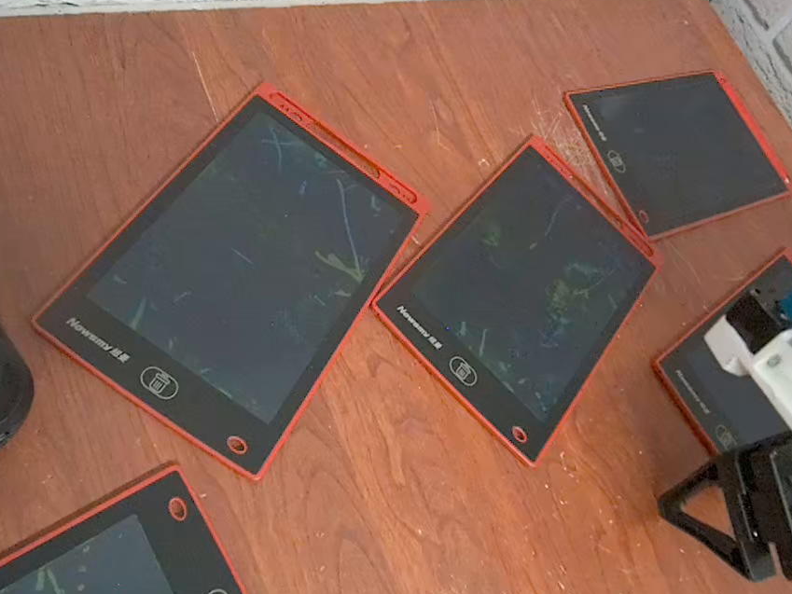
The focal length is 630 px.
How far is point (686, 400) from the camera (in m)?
0.46
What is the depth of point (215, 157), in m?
0.41
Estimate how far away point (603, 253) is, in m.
0.49
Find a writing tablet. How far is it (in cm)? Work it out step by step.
Location: (507, 305)
Edges: (449, 222), (597, 362)
Size in pixels = √((597 − 449)² + (362 − 222)²) = 204 px
True size ≈ 14.2 cm
Distance from the camera = focal length × true size / size in pixels = 630 × 14.2 / 204 = 43.9 cm
